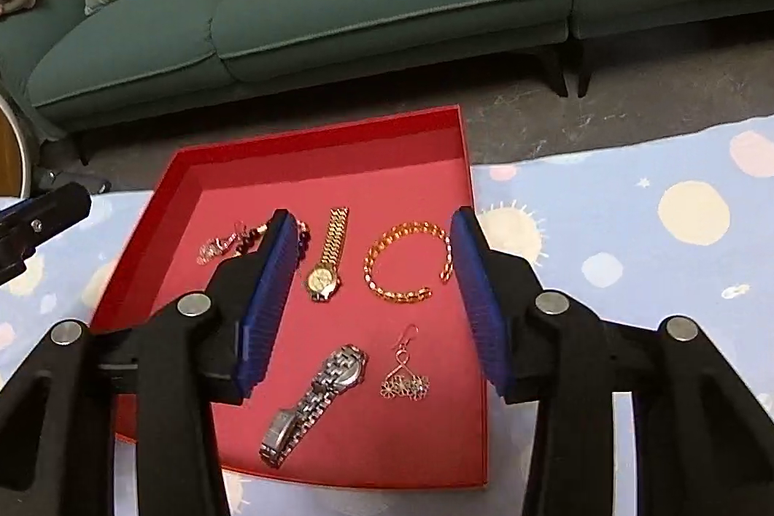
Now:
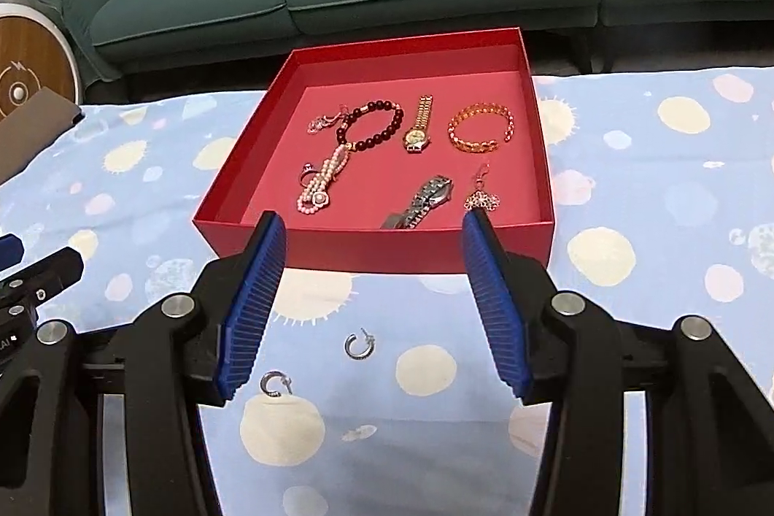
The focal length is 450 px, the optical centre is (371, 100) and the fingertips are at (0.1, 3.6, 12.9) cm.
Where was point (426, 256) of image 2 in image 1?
[328, 466]
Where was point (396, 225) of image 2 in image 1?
[286, 428]
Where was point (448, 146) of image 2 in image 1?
[364, 292]
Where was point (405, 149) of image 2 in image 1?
[309, 297]
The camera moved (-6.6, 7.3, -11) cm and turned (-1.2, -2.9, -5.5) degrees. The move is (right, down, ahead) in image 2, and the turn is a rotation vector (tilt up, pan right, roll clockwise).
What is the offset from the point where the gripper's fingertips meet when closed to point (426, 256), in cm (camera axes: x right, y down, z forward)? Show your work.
Match in image 1: (328, 466)
Lens distortion: too large to triangulate
Depth by eye ≈ 26.2 cm
Right of the camera ≈ 3.3 cm
Down from the camera ≈ 9.5 cm
Offset = (right, down, depth) − fingertips = (3.3, 9.5, 26.2) − (0.1, 3.6, 12.9) = (3.2, 5.9, 13.3) cm
Between the fingers? no
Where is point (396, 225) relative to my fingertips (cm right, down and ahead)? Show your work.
Match in image 1: (286, 428)
Lens distortion: too large to triangulate
Depth by eye ≈ 30.7 cm
Right of the camera ≈ 1.7 cm
Down from the camera ≈ 8.8 cm
Offset = (right, down, depth) − fingertips = (1.7, 8.8, 30.7) − (0.1, 3.6, 12.9) = (1.6, 5.2, 17.8) cm
Between the fingers? no
